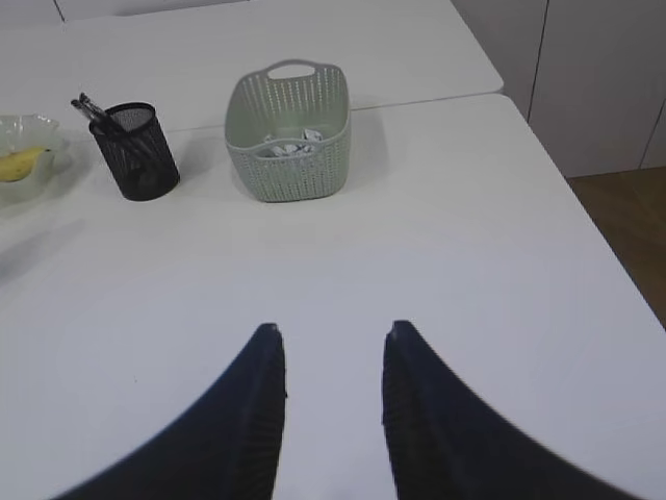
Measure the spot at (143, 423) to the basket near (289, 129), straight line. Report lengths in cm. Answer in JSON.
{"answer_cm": 46.5}
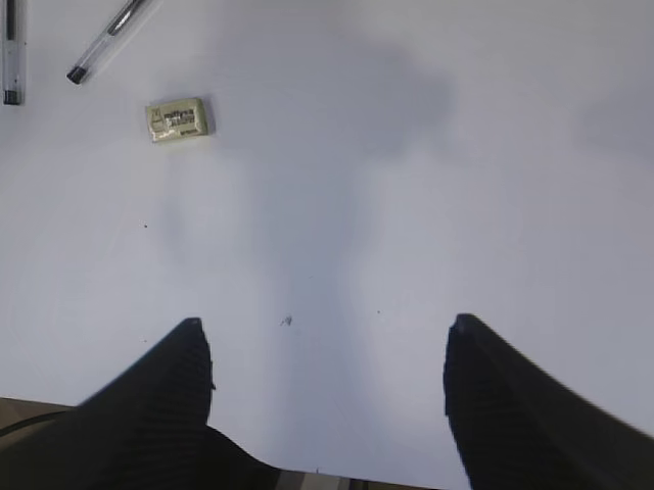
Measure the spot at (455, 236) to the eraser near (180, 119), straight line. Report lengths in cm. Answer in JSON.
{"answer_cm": 17.6}
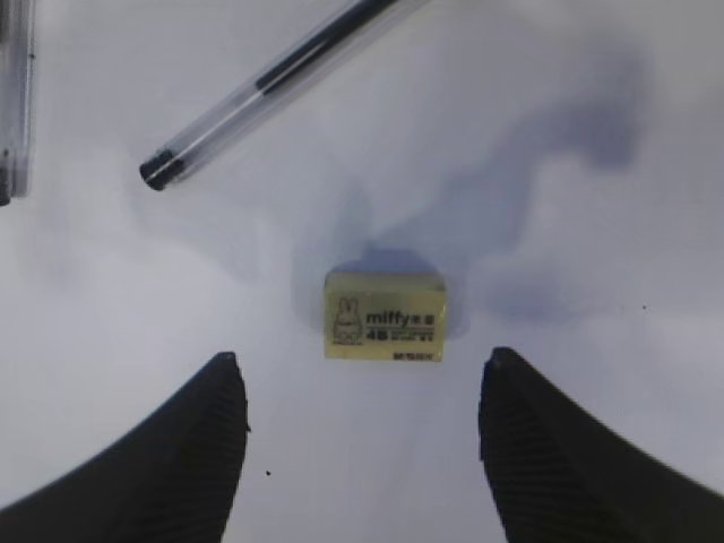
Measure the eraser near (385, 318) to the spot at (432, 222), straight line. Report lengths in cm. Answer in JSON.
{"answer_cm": 2.8}
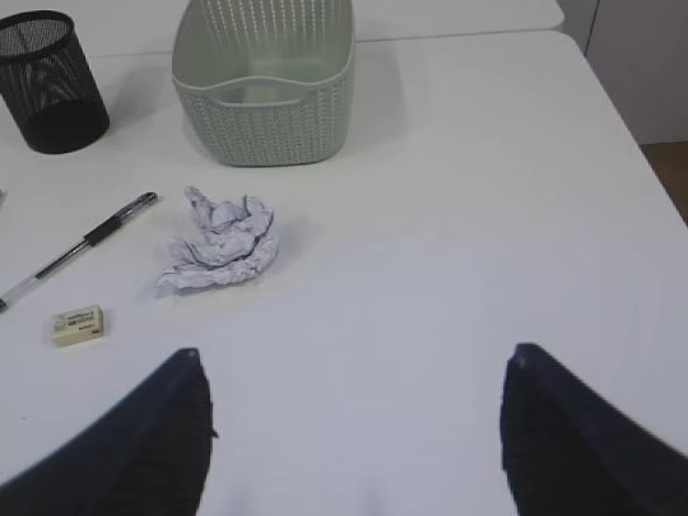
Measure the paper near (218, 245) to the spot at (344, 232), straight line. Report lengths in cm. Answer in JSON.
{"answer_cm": 10.0}
